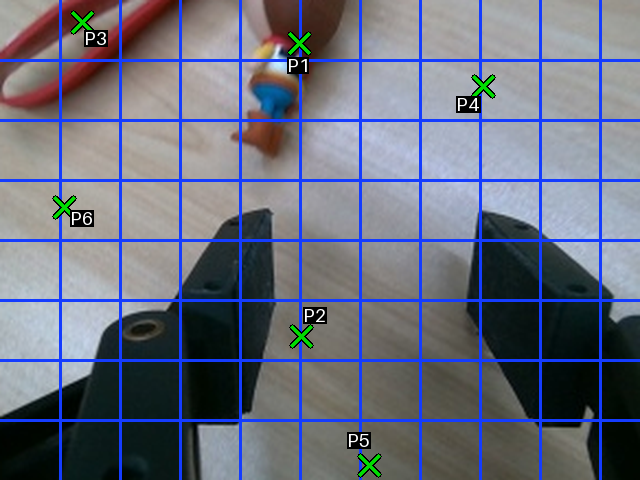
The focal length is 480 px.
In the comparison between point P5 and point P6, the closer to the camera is point P5.
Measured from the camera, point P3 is 13 centimeters away.
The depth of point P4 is 12 centimeters.
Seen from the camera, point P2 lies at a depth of 11 centimeters.
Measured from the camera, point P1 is 11 centimeters away.
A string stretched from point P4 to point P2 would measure 8 centimeters.
